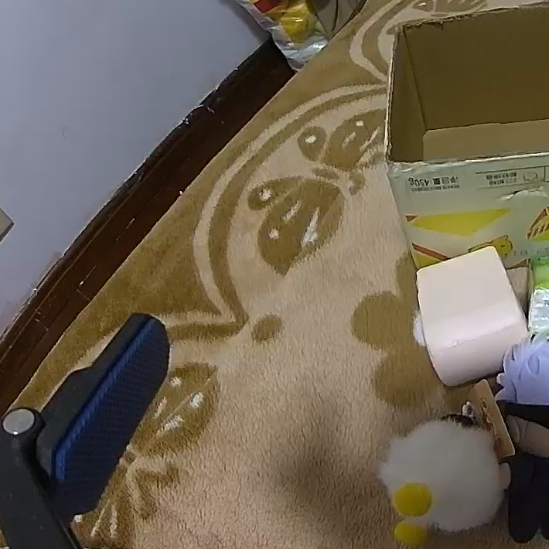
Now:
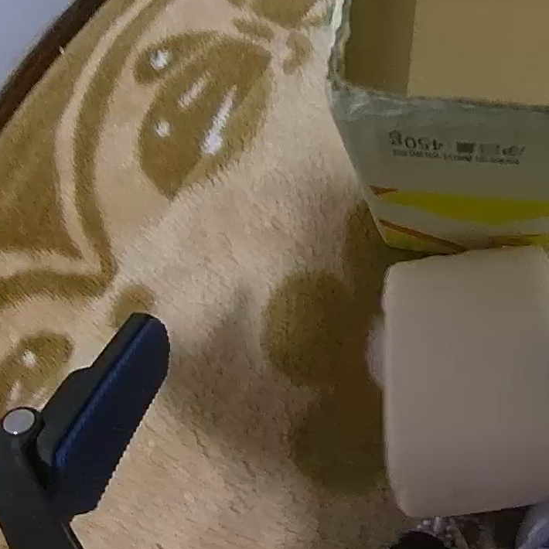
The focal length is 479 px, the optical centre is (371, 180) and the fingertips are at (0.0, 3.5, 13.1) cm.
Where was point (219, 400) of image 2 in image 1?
[328, 366]
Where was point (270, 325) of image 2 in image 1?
[356, 323]
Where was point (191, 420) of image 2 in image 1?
[310, 379]
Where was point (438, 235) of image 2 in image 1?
[441, 251]
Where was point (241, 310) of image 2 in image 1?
[337, 319]
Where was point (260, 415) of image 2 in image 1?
[353, 370]
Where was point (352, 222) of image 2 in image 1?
[398, 265]
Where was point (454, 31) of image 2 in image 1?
[446, 158]
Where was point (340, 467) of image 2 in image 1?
[402, 393]
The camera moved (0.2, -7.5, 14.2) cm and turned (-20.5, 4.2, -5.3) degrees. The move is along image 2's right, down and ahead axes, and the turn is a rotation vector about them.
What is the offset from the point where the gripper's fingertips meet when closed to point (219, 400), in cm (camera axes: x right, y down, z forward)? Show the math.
Match in image 1: (328, 366)
Lens distortion: significant, but it mostly cancels in the depth
With the camera's turn undone = (328, 366) rotated by (20.5, -4.2, 5.3) degrees = (288, 181)
Shift in y = 181 − 400 = -219 px
Pixels from centre = 181 − 180 = 1 px
Depth = (focal length × move down − pixels from centre × move ahead) ÷ shift = (479 × (-7.5) − 1 × 14.2) ÷ (-219) = (-3592.5 − 14.2) ÷ (-219) = -3606.7 ÷ (-219) = 16.5 cm
Right of the camera ≈ -5.8 cm
Down from the camera ≈ 8.6 cm
From the fingertips = (right, down, depth) − fingertips = (-5.8, 8.6, 16.5) − (0.0, 3.5, 13.1) = (-5.8, 5.1, 3.4) cm
Between the fingers? no
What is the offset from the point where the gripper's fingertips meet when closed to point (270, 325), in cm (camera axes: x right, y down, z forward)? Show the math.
Match in image 1: (356, 323)
Lens distortion: small
With the camera's turn undone = (356, 323) rotated by (20.5, -4.2, 5.3) degrees = (317, 144)
Shift in y = 144 − 325 = -181 px
Pixels from centre = 144 − 180 = -36 px
Depth = (focal length × move down − pixels from centre × move ahead) ÷ shift = (479 × (-7.5) − (-36) × 14.2) ÷ (-181) = (-3592.5 − (-511.2)) ÷ (-181) = -3081.3 ÷ (-181) = 17.0 cm
Right of the camera ≈ -3.8 cm
Down from the camera ≈ 5.4 cm
From the fingertips = (right, down, depth) − fingertips = (-3.8, 5.4, 17.0) − (0.0, 3.5, 13.1) = (-3.8, 1.9, 3.9) cm
Between the fingers? no
